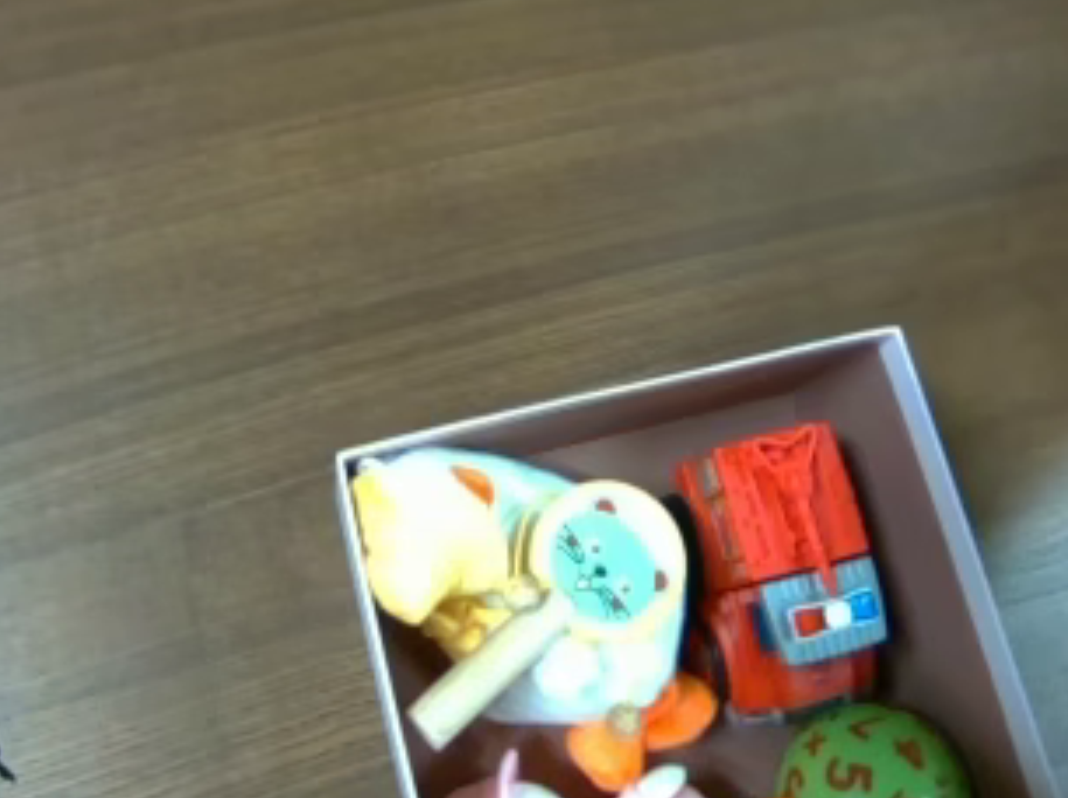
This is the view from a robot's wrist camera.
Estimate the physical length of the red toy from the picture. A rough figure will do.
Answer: The object referred to as the red toy is roughly 9 cm long.
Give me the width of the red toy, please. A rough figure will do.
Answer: To grasp the red toy, the gripper must open about 6 cm.
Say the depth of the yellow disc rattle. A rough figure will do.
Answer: In camera coordinates, the yellow disc rattle has a depth of 35 cm.
